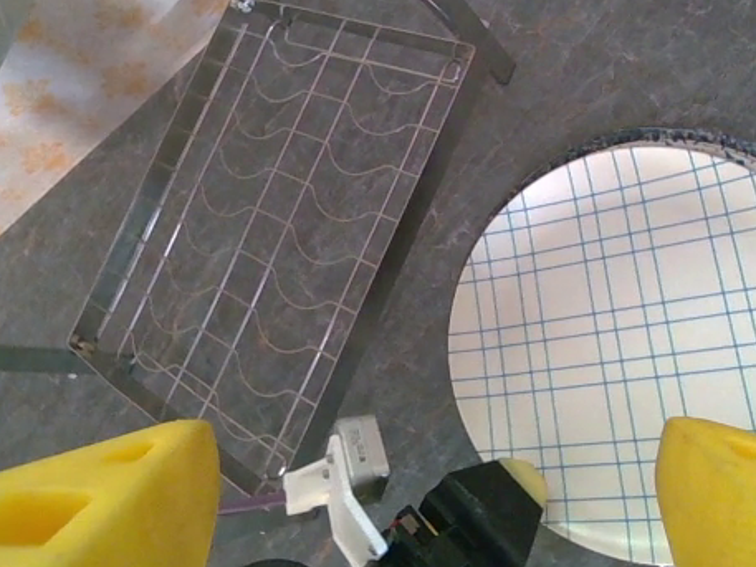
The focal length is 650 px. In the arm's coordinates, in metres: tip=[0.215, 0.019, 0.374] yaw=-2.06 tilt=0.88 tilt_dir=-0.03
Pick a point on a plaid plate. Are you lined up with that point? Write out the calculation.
Plaid plate: at (675, 344)
Going straight down, the gripper lands at: (713, 420)
Gap right in the picture ≈ -0.015 m
Gap up in the picture ≈ 0.045 m
Picture right, in the arm's axes = (cos(yaw), sin(yaw)) = (cos(-2.06), sin(-2.06)) = (-0.470, -0.883)
Picture up, in the arm's axes = (-sin(yaw), cos(yaw)) = (0.883, -0.470)
Move = gap right × picture right + gap up × picture up = -0.015 × (-0.470, -0.883) + 0.045 × (0.883, -0.470) = (0.047, -0.008) m
Target = tip + move = (0.215, 0.019) + (0.047, -0.008) = (0.262, 0.011) m
Distance to move = √(0.047² + (-0.008)²) = 0.048 m
Lined up (within 0.02 m)? 0.048 ≥ 0.02, so no
